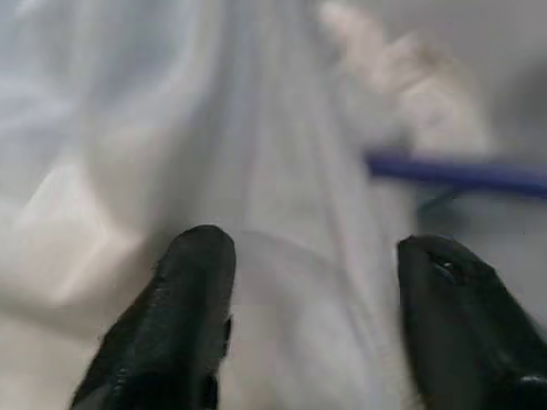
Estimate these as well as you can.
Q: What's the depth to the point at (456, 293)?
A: Roughly 7.2 cm.
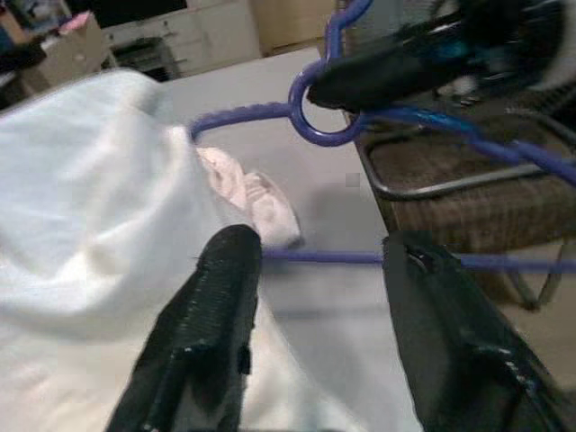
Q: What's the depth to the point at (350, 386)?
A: Roughly 21.8 cm.
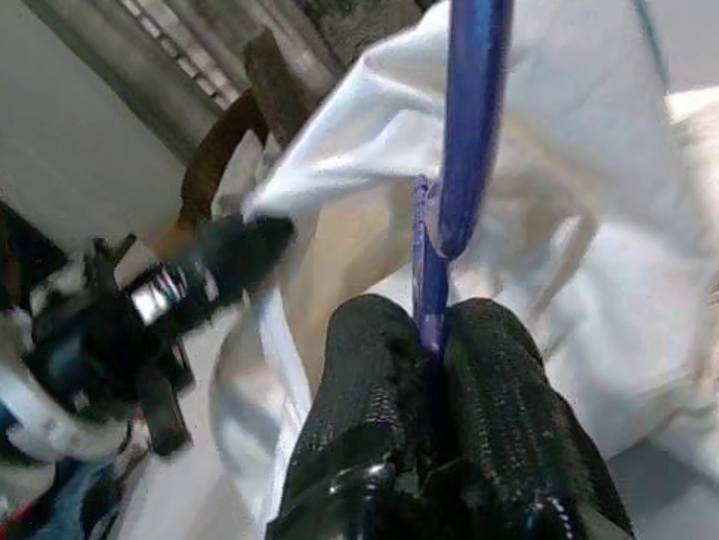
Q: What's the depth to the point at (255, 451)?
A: Roughly 25.7 cm.
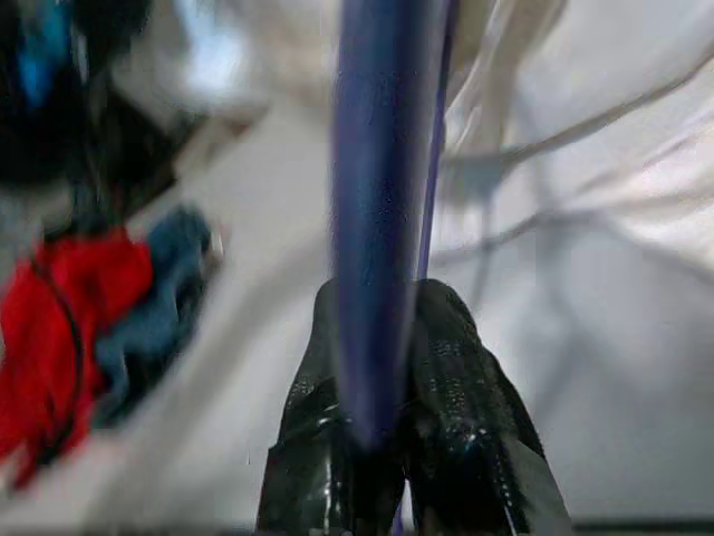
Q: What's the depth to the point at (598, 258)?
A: Roughly 21.3 cm.
